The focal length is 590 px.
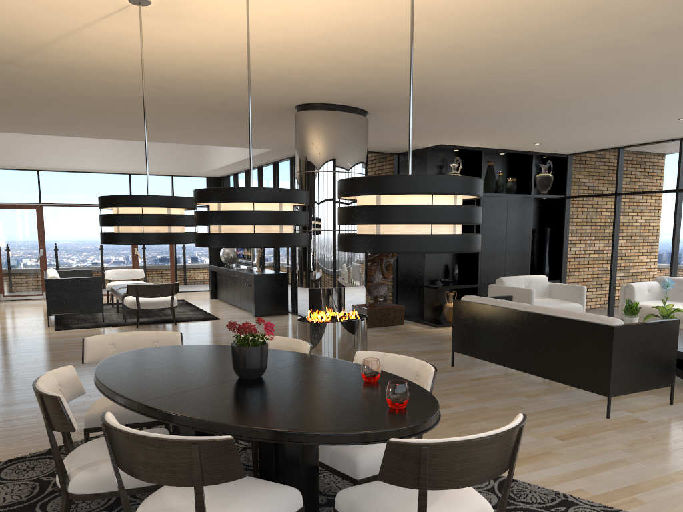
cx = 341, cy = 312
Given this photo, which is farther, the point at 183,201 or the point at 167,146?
the point at 167,146

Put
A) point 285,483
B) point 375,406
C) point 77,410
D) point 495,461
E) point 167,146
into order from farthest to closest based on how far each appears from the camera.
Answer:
point 167,146 > point 77,410 > point 285,483 > point 375,406 > point 495,461

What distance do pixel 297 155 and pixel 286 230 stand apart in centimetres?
352

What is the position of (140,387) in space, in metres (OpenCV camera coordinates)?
(-0.94, 0.35, 2.75)

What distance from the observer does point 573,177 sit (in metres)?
9.80

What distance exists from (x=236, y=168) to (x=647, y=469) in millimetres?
10101

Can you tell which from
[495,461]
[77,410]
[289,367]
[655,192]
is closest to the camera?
[495,461]

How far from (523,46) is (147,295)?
22.0 ft

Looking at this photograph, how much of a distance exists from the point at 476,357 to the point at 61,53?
14.8ft

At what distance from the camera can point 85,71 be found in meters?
4.65

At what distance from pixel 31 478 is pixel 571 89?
5.21 m

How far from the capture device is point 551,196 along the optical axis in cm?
976

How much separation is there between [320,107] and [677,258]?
5639 millimetres

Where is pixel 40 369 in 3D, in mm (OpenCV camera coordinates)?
(-3259, 613, 6373)

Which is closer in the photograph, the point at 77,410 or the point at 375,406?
the point at 375,406

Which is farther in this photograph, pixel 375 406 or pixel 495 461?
pixel 375 406

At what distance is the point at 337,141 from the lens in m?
5.94

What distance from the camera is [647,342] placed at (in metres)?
4.79

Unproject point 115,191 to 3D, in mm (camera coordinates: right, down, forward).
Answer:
(-5062, -2700, 13163)

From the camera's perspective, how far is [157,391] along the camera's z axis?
8.79 ft

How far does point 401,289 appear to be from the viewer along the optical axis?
986 centimetres

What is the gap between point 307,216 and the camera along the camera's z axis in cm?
275

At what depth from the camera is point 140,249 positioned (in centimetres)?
1349
